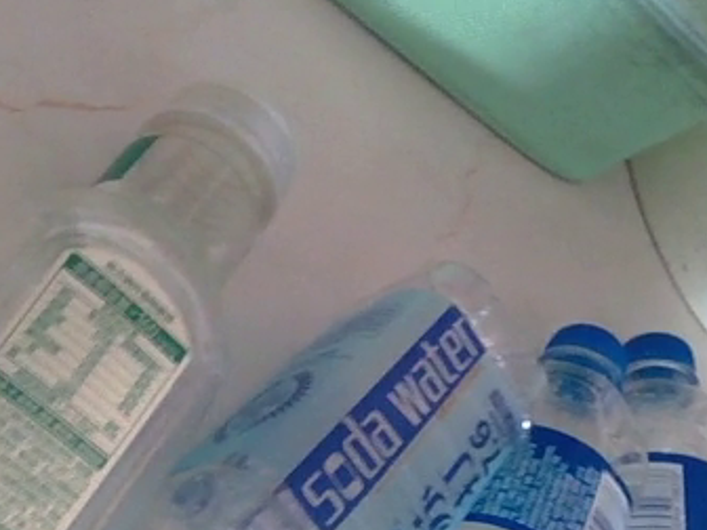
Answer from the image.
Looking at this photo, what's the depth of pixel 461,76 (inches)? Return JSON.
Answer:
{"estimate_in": 13.3}
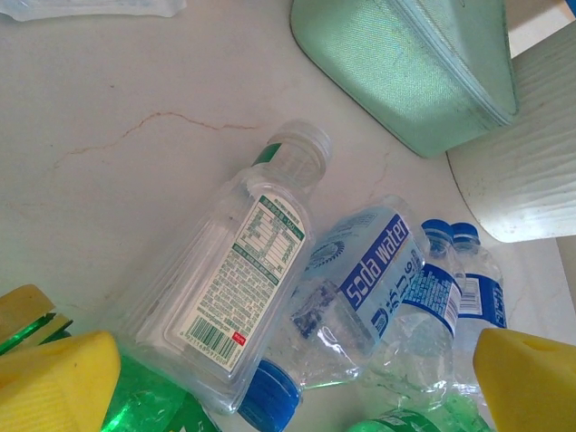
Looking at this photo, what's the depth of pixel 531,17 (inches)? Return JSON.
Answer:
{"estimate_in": 21.9}
